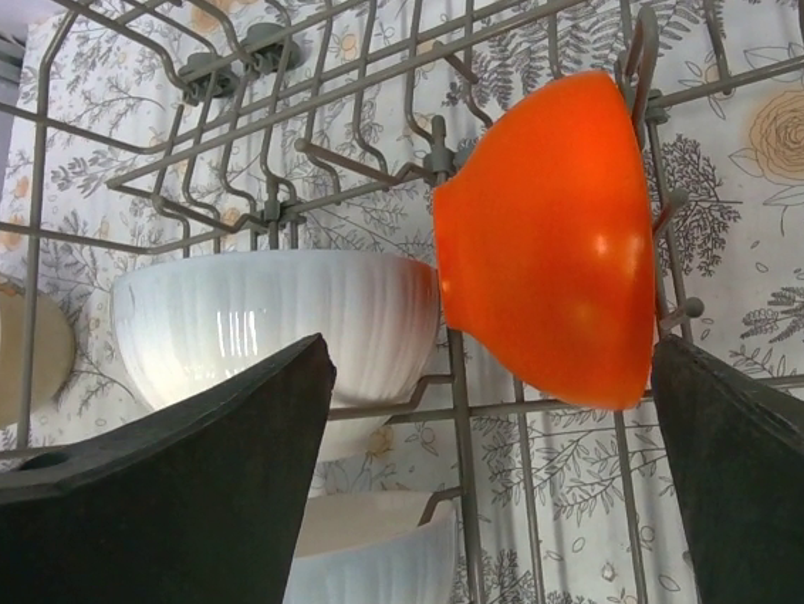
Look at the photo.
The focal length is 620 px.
Assuming grippers parked at each side edge of the image and the closer one picks things up, will the left gripper pick up the white bowl at (209, 310)?
Yes.
Turn this picture through a full turn: is the orange bowl at (543, 206) then on the right or left of it?
Right.
